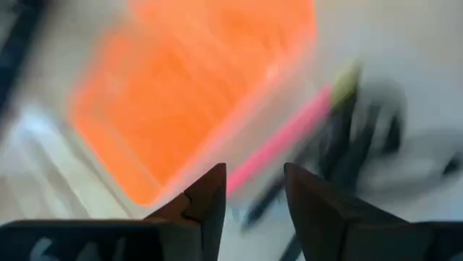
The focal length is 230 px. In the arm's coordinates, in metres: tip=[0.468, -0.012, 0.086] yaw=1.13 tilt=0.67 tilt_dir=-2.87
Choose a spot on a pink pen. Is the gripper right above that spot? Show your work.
Pink pen: at (278, 145)
Spot straight below the gripper: (295, 167)
Gap right in the picture: about -0.014 m
Gap up in the picture: about 0.018 m
Picture right, in the arm's axes = (cos(yaw), sin(yaw)) = (cos(1.13), sin(1.13)) = (0.427, 0.904)
Picture up, in the arm's axes = (-sin(yaw), cos(yaw)) = (-0.904, 0.427)
Move = gap right * picture right + gap up * picture up = -0.014 * (0.427, 0.904) + 0.018 * (-0.904, 0.427) = (-0.022, -0.005) m
Target = tip + move = (0.468, -0.012) + (-0.022, -0.005) = (0.446, -0.017) m
Distance to move = sqrt((-0.022)^2 + (-0.005)^2) = 0.023 m
Lined up (within 0.02 m)? 0.023 >= 0.02, so no
